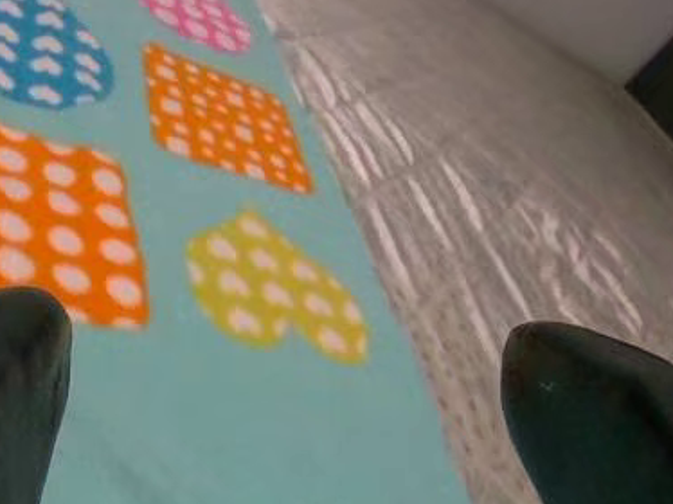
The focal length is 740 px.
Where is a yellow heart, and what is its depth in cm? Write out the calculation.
Position in the image: (258, 285)
Opposite edges: (196, 237), (353, 363)
Span in the image = √((353 − 196)² + (363 − 237)²) = 201 px
Physical span ≈ 12.0 cm
Distance = focal length × physical span / span in the image = 740 × 12.0 / 201 = 44.2 cm
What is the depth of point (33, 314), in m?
0.093
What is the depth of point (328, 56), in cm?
79.0
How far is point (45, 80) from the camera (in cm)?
46.1
